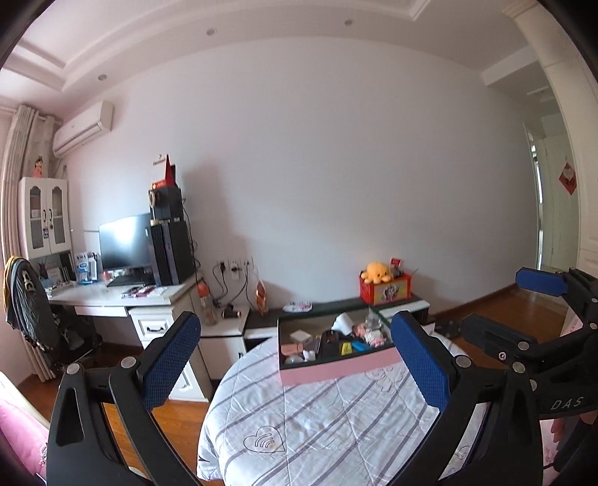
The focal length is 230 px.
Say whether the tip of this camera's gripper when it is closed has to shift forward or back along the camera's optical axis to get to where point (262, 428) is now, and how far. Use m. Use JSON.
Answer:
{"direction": "forward", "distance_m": 0.171}

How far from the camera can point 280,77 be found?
1.41 m

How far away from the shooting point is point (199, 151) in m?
1.45

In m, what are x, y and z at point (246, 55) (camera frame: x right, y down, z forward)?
(-0.384, -1.546, 1.366)

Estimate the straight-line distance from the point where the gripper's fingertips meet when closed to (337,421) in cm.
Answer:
32.6

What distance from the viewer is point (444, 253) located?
1640 mm

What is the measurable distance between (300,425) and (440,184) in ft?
6.31

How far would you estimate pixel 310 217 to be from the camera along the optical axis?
1.55 meters

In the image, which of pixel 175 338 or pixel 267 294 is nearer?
pixel 175 338

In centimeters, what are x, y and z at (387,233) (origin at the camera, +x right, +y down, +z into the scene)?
(68.5, -9.5, 159.0)

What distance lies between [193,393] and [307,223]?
1341 mm

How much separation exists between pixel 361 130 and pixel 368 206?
0.57m

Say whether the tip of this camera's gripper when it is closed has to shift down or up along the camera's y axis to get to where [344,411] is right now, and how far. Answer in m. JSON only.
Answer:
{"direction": "down", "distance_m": 0.260}

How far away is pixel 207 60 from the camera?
4.426ft

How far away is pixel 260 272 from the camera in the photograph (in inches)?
61.83

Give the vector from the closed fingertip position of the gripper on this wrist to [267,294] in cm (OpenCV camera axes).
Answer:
(-18.5, 30.2, 145.9)

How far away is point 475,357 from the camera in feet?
3.55

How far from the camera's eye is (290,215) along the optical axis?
153.8 cm

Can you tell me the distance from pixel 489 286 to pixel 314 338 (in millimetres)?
2288

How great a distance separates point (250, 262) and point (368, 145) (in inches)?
46.95

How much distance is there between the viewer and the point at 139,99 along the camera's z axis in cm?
135.1

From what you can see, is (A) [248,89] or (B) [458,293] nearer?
(A) [248,89]

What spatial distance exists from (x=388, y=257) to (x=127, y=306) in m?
1.75

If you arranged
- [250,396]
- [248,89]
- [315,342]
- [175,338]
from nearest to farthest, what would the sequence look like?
[175,338] → [250,396] → [315,342] → [248,89]

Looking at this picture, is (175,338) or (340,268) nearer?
(175,338)

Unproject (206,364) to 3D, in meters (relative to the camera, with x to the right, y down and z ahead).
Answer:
(-0.549, 0.744, 1.238)

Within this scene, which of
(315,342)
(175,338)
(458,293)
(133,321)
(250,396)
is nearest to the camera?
(175,338)
